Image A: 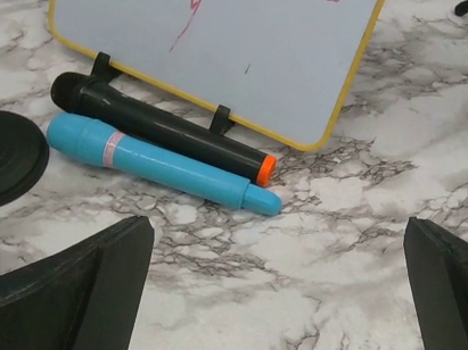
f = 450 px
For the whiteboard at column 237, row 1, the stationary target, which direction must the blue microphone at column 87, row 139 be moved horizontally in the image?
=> Right.
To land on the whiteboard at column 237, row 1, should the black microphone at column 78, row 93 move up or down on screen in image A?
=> Up.
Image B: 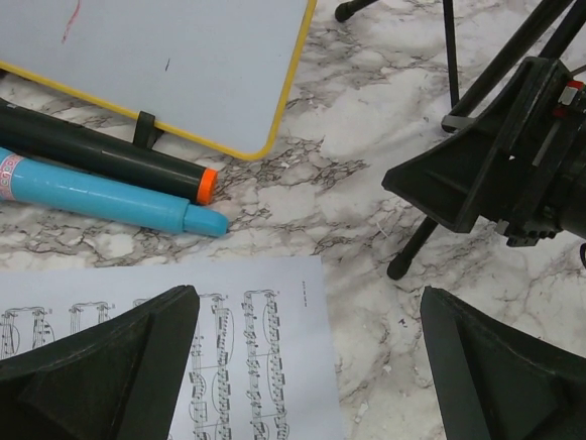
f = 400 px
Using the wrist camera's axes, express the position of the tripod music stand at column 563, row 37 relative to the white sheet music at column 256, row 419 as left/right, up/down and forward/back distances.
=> 21.8 cm right, then 28.4 cm up, then 5.9 cm back.
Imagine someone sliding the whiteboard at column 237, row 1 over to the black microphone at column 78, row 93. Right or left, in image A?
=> Left.
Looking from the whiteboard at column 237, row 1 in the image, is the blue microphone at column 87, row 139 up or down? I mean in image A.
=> Down.
